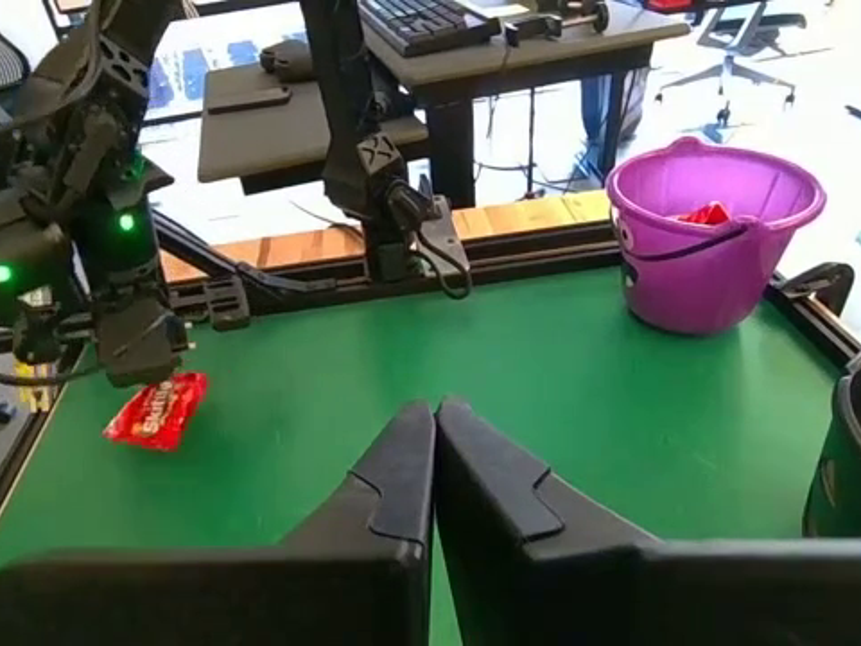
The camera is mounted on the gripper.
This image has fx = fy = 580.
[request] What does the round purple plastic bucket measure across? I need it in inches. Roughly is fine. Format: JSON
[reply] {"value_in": 6}
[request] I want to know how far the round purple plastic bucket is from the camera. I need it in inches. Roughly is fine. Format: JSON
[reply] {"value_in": 19}
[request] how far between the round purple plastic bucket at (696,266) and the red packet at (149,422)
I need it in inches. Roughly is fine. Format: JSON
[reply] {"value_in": 19}
